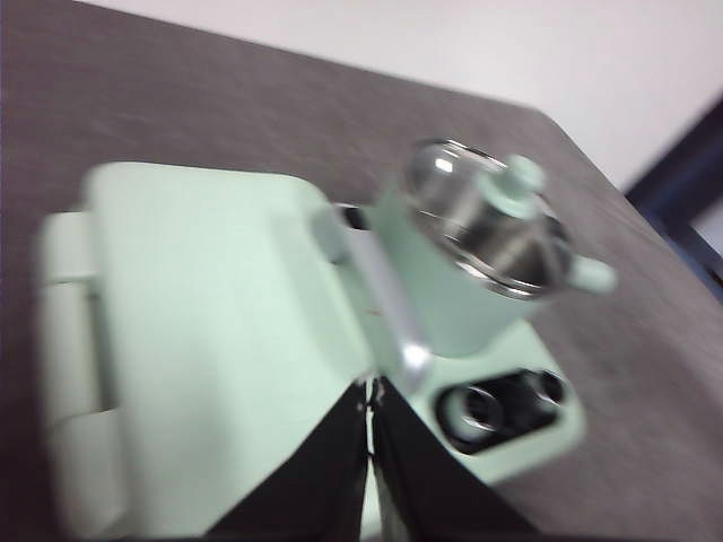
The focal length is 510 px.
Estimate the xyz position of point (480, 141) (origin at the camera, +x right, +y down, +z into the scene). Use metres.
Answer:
(0.181, -0.213, 0.840)

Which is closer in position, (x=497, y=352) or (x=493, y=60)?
(x=497, y=352)

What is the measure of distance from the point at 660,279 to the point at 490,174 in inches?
22.82

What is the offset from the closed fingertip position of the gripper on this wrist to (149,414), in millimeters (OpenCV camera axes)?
(-104, 37, 117)

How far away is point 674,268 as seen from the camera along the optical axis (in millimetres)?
865

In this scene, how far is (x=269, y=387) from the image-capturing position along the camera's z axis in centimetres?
27.3

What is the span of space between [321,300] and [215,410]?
0.330ft

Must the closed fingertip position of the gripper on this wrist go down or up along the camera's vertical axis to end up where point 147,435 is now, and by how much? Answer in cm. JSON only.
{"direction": "down", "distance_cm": 4.5}

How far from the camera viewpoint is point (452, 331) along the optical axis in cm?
37.3

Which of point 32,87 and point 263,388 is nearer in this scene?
point 263,388

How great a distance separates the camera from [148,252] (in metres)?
0.30

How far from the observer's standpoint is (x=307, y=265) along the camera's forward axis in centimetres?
34.5

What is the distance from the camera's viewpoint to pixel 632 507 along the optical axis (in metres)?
0.46

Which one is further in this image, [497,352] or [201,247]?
[497,352]

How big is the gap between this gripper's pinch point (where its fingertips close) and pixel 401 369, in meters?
0.17

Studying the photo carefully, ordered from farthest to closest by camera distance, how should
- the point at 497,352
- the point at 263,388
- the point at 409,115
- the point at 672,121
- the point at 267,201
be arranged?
the point at 672,121, the point at 409,115, the point at 497,352, the point at 267,201, the point at 263,388

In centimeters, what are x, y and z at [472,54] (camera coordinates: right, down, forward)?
(17.9, -37.8, 89.7)

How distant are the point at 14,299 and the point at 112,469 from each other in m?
0.17

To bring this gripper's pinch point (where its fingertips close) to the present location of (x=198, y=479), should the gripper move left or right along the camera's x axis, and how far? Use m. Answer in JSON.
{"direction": "left", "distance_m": 0.078}

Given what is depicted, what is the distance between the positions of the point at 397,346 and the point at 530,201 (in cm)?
15.9

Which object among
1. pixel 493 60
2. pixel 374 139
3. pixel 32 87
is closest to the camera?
pixel 32 87

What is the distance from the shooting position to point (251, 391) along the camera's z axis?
0.27 metres

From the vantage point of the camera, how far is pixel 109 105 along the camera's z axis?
0.49 metres

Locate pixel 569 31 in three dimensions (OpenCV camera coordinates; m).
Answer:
(0.362, -0.437, 0.935)

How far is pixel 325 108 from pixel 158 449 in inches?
21.13

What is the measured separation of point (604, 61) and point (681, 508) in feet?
2.82

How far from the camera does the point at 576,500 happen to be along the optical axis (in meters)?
0.43
